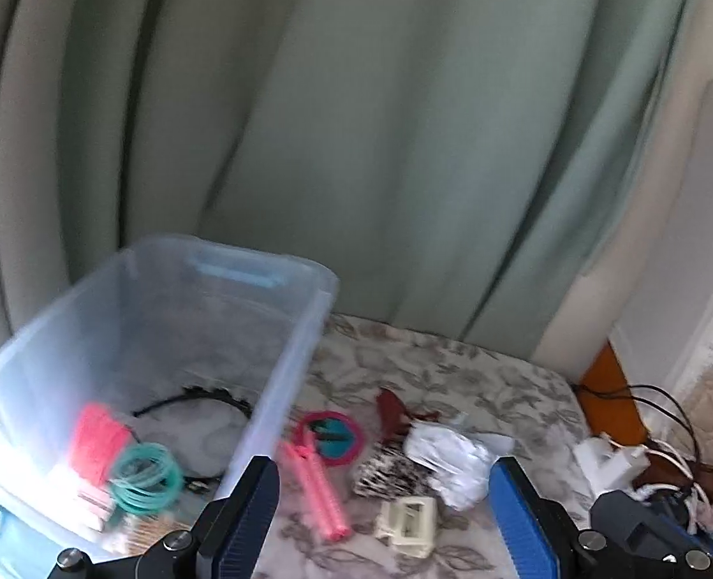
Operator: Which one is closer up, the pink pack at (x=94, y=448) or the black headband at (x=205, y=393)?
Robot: pink pack
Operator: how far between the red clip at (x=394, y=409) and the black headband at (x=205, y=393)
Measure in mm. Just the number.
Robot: 207
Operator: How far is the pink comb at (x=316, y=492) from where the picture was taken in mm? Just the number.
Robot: 306
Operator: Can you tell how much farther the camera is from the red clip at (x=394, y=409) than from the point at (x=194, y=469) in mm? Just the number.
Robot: 78
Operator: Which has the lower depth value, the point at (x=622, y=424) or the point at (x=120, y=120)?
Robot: point at (x=120, y=120)
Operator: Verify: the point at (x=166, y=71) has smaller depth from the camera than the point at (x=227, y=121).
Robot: yes
